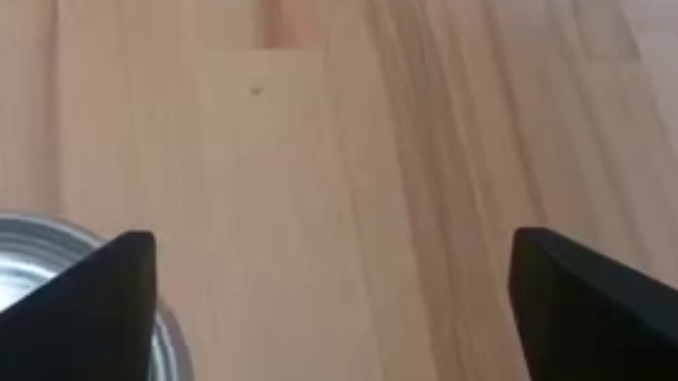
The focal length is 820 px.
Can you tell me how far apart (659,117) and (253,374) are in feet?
0.632

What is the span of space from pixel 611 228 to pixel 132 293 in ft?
0.806

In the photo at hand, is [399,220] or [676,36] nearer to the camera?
[399,220]

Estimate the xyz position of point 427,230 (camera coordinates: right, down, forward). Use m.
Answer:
(0.029, 0.013, 0.280)

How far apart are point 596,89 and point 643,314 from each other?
26.0cm

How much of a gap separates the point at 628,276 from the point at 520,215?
0.204m

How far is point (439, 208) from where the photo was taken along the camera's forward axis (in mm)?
285

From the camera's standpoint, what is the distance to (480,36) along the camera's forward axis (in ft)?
1.045

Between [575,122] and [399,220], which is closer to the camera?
[399,220]

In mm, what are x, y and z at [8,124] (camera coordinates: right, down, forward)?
(-103, -20, 246)

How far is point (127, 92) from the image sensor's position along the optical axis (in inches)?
10.36

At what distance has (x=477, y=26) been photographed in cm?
32.0

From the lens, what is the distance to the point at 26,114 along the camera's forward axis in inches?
9.81

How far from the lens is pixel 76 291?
0.274 feet

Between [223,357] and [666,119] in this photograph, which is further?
[666,119]

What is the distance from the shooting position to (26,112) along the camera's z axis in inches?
9.82

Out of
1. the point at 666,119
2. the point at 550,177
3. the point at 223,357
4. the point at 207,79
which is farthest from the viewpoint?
the point at 666,119

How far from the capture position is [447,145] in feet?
0.969

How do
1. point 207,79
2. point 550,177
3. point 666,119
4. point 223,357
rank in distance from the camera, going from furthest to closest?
point 666,119, point 550,177, point 207,79, point 223,357

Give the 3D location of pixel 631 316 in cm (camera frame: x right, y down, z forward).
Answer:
(2.8, 1.2, 8.2)

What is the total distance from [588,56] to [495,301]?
114mm

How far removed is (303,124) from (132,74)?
6.0cm

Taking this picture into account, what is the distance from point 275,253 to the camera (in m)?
0.260
